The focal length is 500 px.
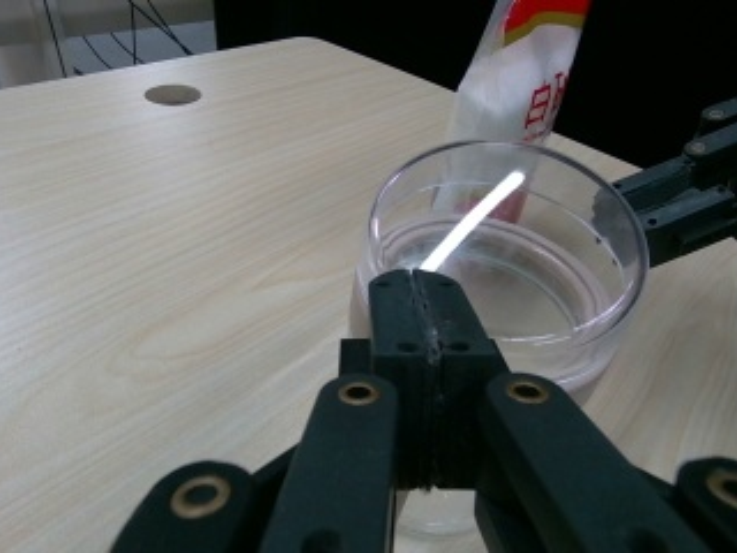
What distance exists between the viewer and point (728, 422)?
24.4 centimetres

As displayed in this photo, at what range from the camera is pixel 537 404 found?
0.220 feet

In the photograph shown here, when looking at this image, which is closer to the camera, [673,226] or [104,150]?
[673,226]

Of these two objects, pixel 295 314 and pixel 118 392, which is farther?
pixel 295 314

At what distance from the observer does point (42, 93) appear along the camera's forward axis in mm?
423

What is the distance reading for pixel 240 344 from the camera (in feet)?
0.796

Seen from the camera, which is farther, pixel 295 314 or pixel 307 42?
pixel 307 42

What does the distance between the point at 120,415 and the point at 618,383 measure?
235 millimetres

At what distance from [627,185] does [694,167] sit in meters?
0.034

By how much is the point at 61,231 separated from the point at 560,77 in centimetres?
28.4

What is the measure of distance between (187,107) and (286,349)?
0.292 meters

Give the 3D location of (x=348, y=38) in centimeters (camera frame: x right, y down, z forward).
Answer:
(-4.1, -50.4, 105.3)

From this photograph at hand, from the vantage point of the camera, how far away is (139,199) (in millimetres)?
323

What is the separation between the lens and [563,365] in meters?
0.109

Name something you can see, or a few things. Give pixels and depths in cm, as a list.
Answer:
- jar (510,261): 16.0 cm
- bag (521,79): 22.4 cm

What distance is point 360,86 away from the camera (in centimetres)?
53.3

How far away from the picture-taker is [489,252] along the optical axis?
0.527 feet

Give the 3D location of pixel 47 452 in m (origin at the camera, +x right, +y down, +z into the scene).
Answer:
(-0.123, 0.067, 0.190)
